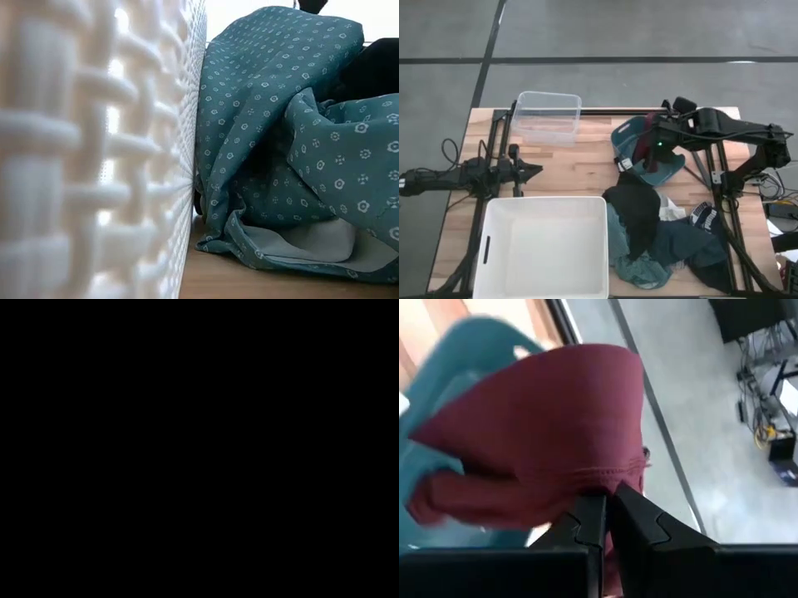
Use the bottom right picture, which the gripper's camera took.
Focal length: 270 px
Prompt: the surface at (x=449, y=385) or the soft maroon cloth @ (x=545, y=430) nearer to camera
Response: the soft maroon cloth @ (x=545, y=430)

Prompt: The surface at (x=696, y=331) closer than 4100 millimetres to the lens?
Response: yes

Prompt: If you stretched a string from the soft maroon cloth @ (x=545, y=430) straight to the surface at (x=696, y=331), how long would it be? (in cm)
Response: 246.8 centimetres

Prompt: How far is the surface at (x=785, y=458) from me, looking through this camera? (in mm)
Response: 2585 millimetres

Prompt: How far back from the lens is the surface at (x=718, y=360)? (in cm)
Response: 238.0 centimetres

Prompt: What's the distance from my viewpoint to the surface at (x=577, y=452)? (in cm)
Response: 10.3 centimetres

